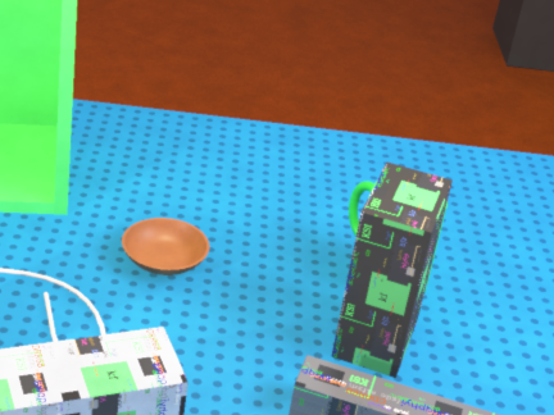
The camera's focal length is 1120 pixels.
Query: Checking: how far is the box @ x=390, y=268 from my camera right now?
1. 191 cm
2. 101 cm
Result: 2. 101 cm
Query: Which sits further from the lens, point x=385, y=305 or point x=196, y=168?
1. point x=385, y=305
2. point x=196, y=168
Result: 2. point x=196, y=168
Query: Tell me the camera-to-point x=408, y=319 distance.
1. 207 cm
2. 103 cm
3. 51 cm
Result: 2. 103 cm
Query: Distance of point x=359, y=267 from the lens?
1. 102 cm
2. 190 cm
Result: 1. 102 cm
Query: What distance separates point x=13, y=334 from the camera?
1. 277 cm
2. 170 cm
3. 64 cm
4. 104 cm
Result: 4. 104 cm
